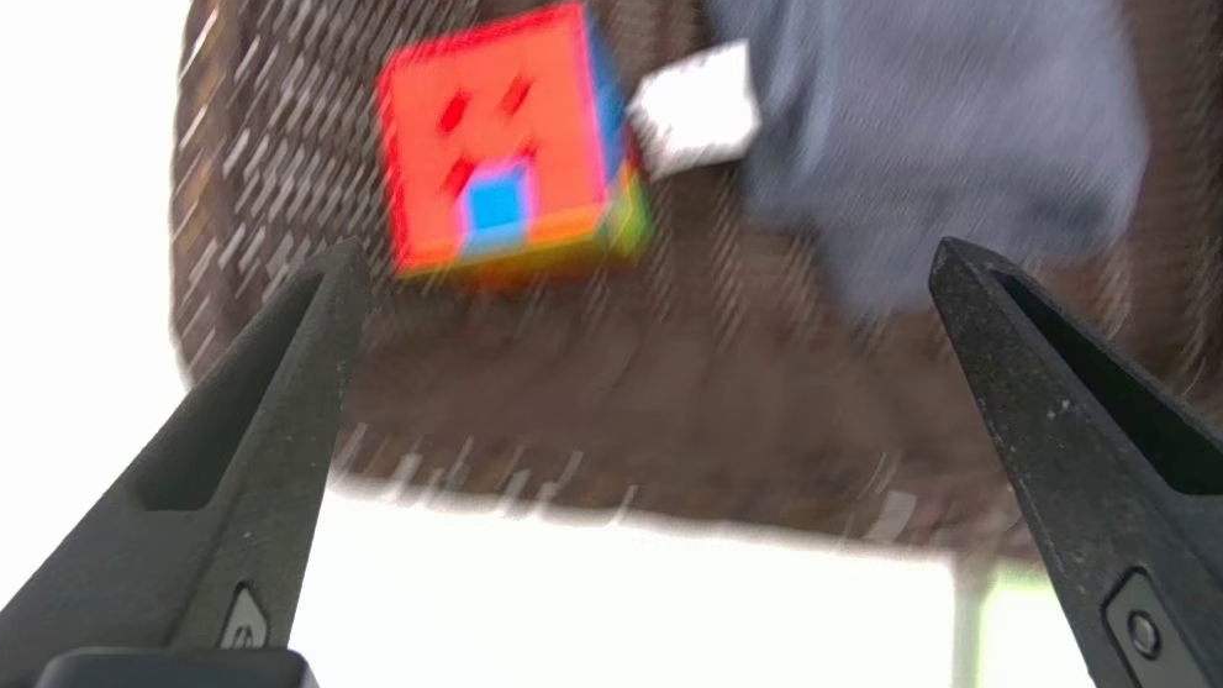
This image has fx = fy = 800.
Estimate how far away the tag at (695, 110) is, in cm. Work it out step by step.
Actual span ≈ 3.6 cm
Endpoints: (632, 126), (755, 96)
Span in pixels = √((755 − 632)² + (126 − 96)²) = 127 px
Depth = focal length × actual span ÷ span in pixels = 800 × 3.6 ÷ 127 = 22.7 cm
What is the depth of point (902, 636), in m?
0.237
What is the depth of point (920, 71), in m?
0.205
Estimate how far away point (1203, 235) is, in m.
0.229
